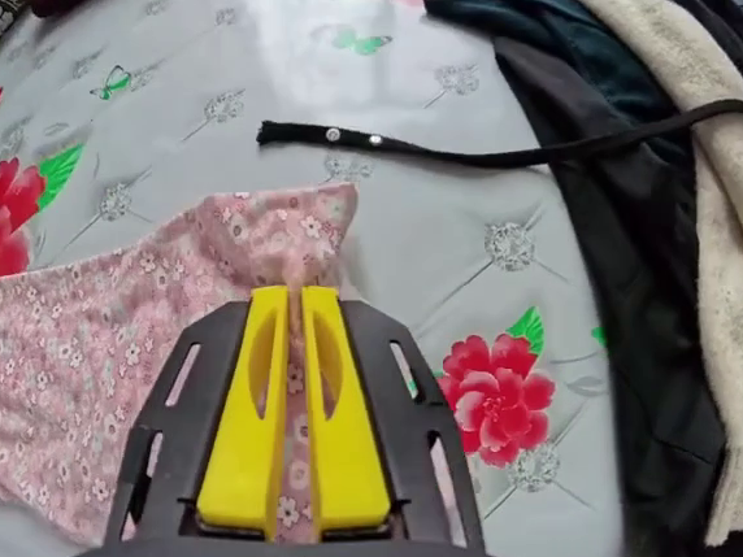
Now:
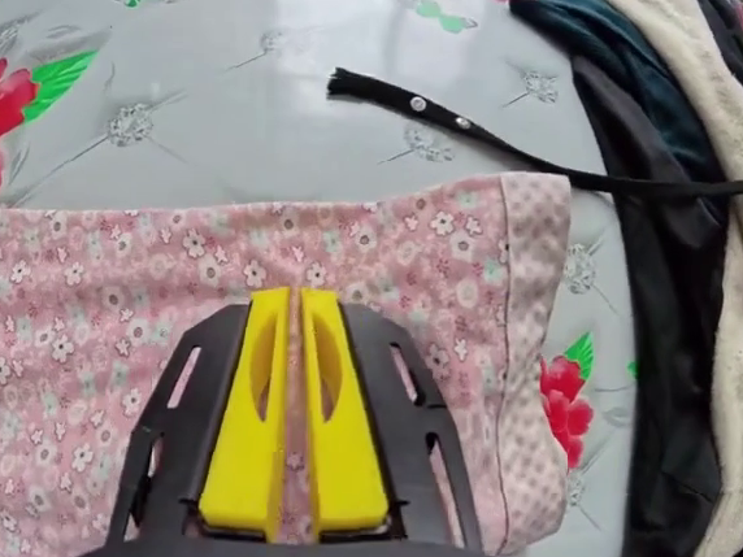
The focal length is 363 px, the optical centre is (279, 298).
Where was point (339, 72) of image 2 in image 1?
[264, 124]
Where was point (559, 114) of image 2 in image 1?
[480, 102]
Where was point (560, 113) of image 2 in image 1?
[481, 100]
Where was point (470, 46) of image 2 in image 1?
[386, 61]
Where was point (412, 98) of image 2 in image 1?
[326, 130]
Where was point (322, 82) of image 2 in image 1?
[254, 136]
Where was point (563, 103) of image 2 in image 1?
[484, 89]
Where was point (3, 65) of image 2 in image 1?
[16, 164]
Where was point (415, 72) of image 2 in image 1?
[331, 103]
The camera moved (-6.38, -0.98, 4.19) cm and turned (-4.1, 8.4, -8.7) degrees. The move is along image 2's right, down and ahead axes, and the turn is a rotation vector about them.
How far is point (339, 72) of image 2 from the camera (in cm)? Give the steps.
In image 1: (264, 124)
Lens distortion: too large to triangulate
Estimated depth ≈ 20.3 cm
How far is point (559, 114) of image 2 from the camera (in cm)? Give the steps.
In image 1: (480, 102)
Lens distortion: too large to triangulate
Estimated depth ≈ 20.1 cm
